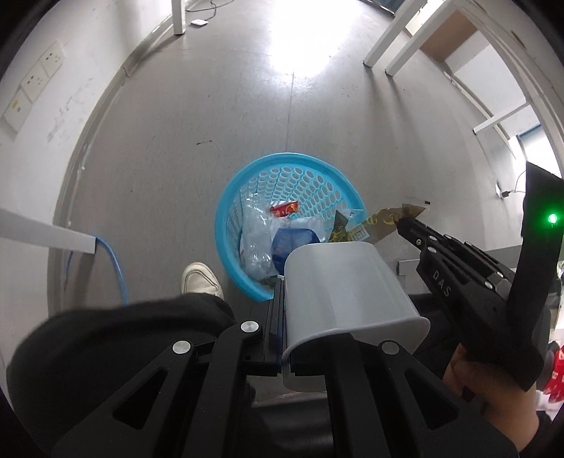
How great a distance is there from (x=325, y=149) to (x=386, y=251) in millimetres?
402

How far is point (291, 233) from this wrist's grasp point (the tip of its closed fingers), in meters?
0.273

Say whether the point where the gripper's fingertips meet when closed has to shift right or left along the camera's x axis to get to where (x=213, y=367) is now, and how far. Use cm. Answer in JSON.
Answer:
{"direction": "left", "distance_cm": 2.3}

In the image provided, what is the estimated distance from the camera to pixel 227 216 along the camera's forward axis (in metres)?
0.337

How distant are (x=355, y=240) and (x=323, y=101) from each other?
73.1cm

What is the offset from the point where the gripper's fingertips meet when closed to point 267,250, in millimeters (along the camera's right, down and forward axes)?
(-34, 0, 298)

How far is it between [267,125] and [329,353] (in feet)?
2.325

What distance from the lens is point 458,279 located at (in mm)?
99

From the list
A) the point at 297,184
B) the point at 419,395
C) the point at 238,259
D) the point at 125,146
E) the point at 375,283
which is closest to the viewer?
the point at 419,395

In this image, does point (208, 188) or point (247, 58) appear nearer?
point (208, 188)

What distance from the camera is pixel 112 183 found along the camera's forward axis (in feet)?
1.639

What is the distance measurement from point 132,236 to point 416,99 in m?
1.507

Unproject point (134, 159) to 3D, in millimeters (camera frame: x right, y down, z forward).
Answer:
(-465, -228, 528)

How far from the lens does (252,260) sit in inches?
16.01

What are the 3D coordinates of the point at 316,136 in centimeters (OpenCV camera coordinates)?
(10.8, -33.2, 68.7)

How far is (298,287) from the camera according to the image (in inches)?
4.20

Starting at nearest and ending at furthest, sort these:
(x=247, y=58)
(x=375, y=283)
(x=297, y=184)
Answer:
(x=375, y=283), (x=297, y=184), (x=247, y=58)

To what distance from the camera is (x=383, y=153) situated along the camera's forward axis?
752 millimetres

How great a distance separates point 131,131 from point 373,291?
800 mm

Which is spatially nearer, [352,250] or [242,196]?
[352,250]

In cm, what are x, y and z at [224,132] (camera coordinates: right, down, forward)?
(-18.8, -31.4, 61.2)

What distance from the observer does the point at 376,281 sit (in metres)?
0.101

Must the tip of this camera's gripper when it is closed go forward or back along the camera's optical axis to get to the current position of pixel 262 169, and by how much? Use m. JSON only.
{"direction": "forward", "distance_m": 0.238}

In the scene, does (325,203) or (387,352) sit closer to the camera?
(387,352)

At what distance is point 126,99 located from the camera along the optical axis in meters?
0.541

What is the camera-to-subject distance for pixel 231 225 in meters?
0.369

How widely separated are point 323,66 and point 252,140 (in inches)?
22.92
